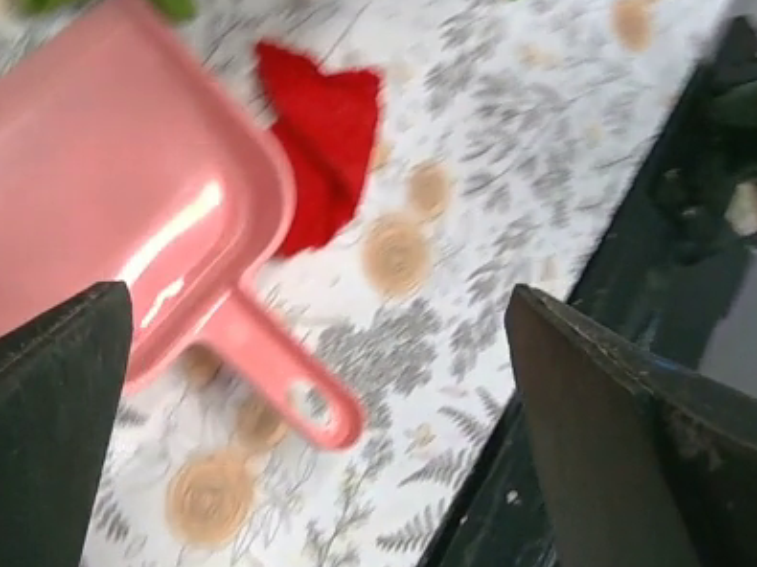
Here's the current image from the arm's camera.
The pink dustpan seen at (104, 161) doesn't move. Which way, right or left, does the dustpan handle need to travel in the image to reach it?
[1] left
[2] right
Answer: [1] left
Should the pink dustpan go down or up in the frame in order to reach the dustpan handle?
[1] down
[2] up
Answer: [1] down
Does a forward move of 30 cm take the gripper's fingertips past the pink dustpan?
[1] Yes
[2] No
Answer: [1] Yes
